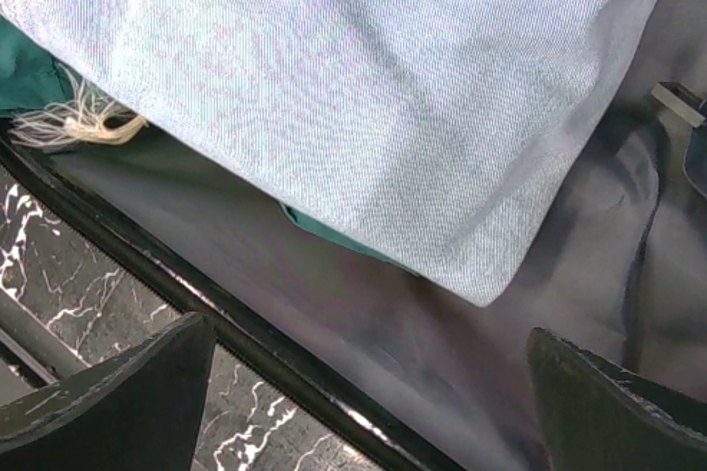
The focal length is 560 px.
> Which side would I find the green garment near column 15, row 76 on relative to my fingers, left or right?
left
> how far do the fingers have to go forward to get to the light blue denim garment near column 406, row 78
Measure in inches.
4.6
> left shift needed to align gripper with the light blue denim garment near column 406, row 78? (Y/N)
N
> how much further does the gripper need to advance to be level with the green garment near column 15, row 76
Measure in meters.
0.157
